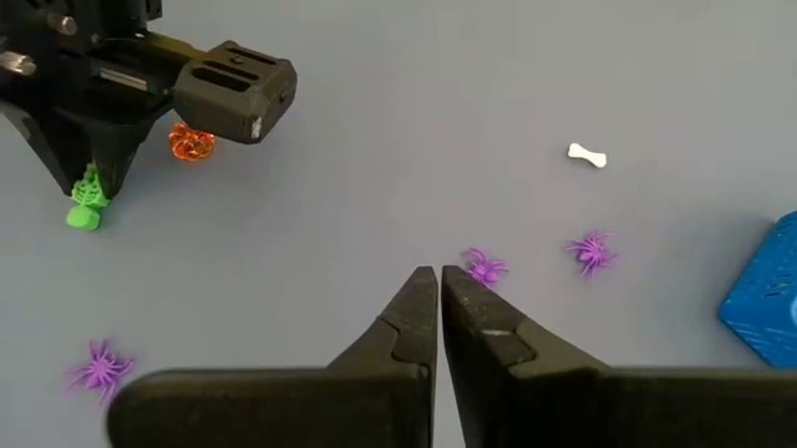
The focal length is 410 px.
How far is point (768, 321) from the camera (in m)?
0.214
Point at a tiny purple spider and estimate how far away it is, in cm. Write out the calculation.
Pixel: (593, 254)
Opposite edges: (584, 238), (600, 269)
Size in pixels = √((600 − 584)² + (269 − 238)²) = 35 px
Actual size ≈ 2.1 cm
Distance = focal length × actual size ÷ size in pixels = 410 × 2.1 ÷ 35 = 24.6 cm
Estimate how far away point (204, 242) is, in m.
0.220
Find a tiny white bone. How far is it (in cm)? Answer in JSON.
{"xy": [577, 153], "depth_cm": 25.7}
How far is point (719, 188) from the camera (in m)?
0.272
